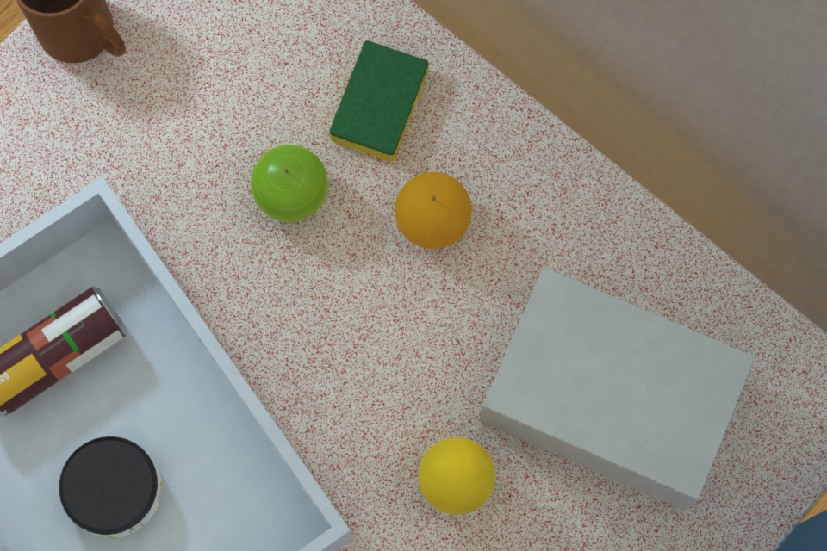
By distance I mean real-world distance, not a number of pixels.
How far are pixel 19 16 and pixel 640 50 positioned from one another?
133.9cm

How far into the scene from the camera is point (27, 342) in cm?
145.0

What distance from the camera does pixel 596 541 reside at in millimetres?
1459

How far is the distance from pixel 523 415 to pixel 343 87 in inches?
14.57

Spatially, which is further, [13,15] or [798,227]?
[13,15]

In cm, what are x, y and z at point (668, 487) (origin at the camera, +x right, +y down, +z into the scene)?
(21.4, 17.8, 139.8)

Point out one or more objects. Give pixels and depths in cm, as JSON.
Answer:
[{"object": "box", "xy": [617, 389], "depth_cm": 141.9}, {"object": "ball", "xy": [457, 475], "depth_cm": 140.7}]

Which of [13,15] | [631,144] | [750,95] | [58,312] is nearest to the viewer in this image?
[750,95]

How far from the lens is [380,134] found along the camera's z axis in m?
1.531

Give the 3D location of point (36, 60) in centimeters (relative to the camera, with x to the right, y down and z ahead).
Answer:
(-35.6, -20.3, 157.6)

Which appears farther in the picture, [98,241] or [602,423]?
[98,241]

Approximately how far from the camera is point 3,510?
1463 mm

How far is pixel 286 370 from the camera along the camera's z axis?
1499 mm

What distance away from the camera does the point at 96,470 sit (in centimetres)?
143.7

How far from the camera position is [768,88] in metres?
1.313

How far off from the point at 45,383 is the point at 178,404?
0.388 feet

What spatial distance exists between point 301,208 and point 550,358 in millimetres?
261

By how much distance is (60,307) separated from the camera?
4.825ft
